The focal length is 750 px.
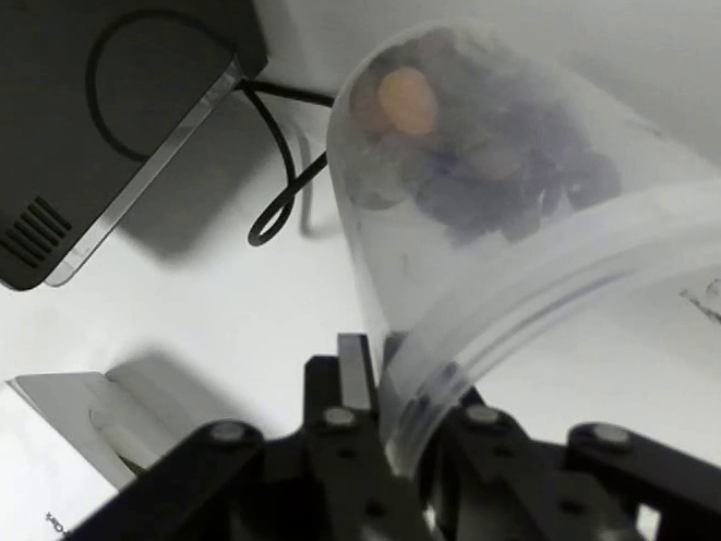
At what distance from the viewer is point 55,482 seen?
1.315 ft

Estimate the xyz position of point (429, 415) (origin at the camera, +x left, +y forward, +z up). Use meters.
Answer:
(-0.012, 0.138, -0.026)

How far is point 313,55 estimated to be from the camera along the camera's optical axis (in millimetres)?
494

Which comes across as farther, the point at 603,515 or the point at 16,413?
the point at 16,413

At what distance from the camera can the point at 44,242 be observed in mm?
425

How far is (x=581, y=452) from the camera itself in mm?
128

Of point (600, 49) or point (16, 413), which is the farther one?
point (16, 413)

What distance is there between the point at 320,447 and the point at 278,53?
0.45 m

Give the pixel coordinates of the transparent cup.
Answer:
(525, 196)

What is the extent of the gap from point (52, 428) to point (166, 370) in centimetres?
14.8

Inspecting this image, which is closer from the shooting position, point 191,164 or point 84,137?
point 84,137

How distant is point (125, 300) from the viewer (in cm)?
58.1

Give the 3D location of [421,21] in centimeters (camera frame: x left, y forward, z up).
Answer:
(-2.9, 39.8, 12.8)

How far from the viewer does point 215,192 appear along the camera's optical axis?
605 mm

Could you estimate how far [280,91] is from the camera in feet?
1.82

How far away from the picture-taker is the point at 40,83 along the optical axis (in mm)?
360

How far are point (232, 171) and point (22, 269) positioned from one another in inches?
8.92

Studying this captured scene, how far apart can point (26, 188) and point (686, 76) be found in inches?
12.51
